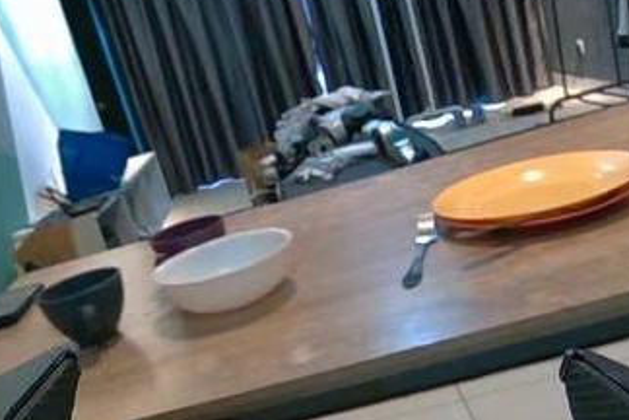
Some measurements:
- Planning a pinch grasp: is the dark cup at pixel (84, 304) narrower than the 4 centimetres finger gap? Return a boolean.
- false
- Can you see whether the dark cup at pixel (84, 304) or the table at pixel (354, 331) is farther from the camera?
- Probably the dark cup.
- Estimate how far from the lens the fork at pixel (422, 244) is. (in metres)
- It's about 0.763 metres away.
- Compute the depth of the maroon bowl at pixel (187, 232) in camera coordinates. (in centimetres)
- About 91.1 centimetres from the camera.
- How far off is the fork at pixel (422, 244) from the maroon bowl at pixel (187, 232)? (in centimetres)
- Estimated: 28.1 centimetres.
